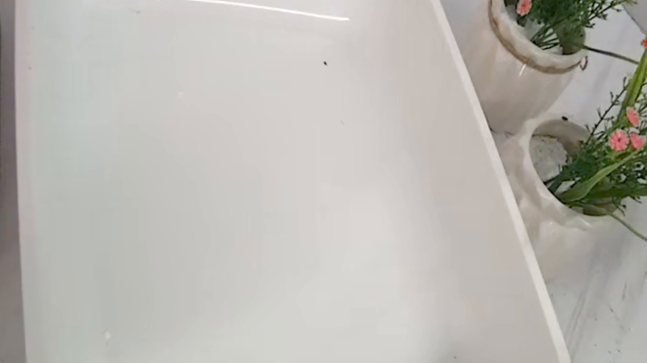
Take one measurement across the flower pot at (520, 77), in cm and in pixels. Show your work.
True size ≈ 8.1 cm
Opposite edges: (474, 26), (552, 102)
Size in pixels = √((552 − 474)² + (102 − 26)²) = 109 px
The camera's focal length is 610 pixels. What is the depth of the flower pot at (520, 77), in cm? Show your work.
Depth = focal length × true size / size in pixels = 610 × 8.1 / 109 = 45.3 cm
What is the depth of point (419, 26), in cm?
42.3
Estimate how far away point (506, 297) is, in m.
0.360
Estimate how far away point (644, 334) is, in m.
0.462
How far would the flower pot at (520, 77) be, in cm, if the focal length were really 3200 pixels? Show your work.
Depth = focal length × true size / size in pixels = 3200 × 8.1 / 109 = 237.8 cm
